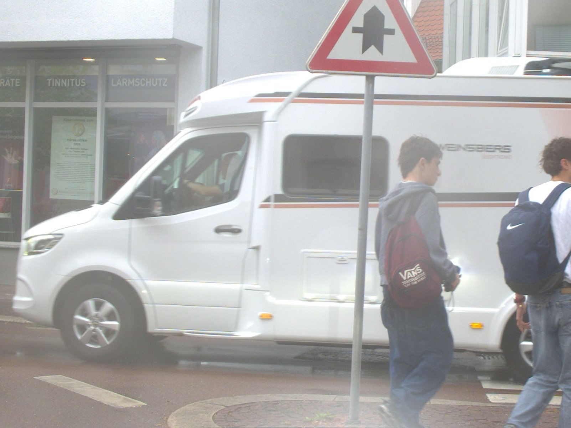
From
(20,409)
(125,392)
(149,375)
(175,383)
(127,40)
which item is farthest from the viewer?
(127,40)

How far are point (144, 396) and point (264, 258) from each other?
203 centimetres

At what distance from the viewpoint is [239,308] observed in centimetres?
1073

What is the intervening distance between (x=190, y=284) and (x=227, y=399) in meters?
1.94

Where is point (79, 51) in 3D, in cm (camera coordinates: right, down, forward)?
(-284, -224, 1690)

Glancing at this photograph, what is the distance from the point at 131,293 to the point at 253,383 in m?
1.38

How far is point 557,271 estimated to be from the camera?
6.16m

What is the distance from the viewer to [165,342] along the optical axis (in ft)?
35.4

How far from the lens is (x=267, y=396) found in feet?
32.5

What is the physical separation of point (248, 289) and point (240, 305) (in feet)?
0.52

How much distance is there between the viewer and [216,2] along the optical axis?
16502mm

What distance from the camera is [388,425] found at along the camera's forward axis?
6797mm

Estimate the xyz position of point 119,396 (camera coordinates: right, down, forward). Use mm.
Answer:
(-1243, 1349, 9131)

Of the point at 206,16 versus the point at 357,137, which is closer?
the point at 357,137

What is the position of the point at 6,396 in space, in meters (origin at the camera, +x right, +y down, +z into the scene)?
(-2.04, 1.33, 8.93)

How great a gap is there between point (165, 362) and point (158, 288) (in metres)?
0.65

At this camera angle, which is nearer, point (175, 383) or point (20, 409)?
point (20, 409)

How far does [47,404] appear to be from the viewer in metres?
8.72

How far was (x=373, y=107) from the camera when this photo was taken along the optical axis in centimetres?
1050

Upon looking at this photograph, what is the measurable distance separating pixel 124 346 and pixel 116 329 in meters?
0.16

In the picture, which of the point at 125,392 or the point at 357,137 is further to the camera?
the point at 357,137

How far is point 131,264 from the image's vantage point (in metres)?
10.8

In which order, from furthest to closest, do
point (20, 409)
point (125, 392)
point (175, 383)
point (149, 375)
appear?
point (149, 375), point (175, 383), point (125, 392), point (20, 409)
